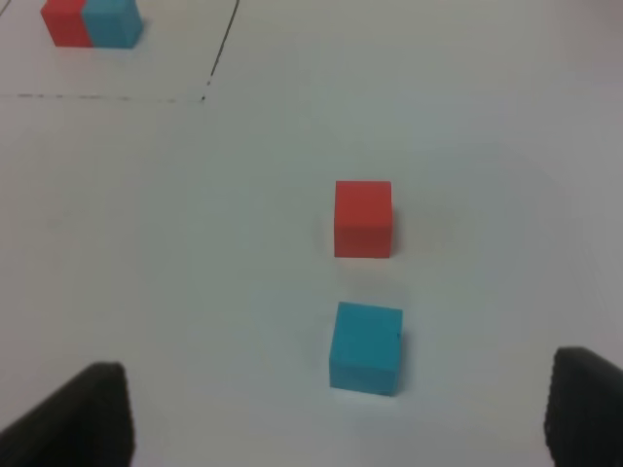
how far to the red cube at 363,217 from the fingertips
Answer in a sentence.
Measured at the fingertips, my distance to the red cube at 363,217 is 279 millimetres.
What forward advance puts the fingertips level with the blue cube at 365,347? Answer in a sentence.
To be level with the blue cube at 365,347, the gripper must still advance 189 millimetres.
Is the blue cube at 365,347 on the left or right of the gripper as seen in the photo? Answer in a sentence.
To center on the blue cube at 365,347, the arm must translate right.
